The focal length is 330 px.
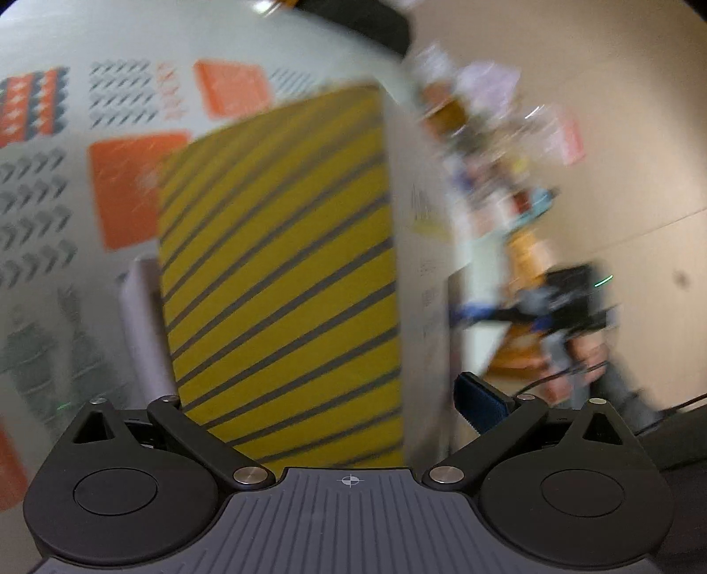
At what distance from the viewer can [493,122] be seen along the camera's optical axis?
26.49 inches

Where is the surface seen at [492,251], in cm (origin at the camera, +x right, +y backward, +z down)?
(36.1, -78.1, -13.4)

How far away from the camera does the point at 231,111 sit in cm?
31.4

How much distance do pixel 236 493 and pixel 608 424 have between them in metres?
0.101

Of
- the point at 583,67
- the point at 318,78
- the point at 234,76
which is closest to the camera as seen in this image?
the point at 234,76

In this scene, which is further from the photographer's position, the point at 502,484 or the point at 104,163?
the point at 104,163

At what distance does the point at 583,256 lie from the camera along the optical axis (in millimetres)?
807

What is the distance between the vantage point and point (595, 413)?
0.250ft

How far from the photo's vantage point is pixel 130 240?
0.207m

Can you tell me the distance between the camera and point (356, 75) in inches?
21.83

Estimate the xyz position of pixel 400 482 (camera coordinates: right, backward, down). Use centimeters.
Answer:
(1.0, -6.0, 3.6)

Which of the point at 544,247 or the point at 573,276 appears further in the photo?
the point at 544,247

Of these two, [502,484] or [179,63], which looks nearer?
[502,484]

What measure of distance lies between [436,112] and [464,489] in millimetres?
905

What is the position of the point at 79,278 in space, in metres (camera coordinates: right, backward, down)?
(-0.188, -0.173, -0.018)

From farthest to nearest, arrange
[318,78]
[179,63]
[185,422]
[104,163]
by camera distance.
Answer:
[318,78]
[179,63]
[104,163]
[185,422]

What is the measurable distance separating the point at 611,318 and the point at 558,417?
1.024 feet

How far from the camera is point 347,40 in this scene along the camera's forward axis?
1.949 feet

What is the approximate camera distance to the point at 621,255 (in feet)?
2.363

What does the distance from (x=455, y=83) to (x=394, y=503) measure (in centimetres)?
87.9

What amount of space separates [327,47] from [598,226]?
851 millimetres

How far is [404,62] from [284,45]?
58.2 centimetres

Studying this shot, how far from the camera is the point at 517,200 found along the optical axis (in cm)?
78.4
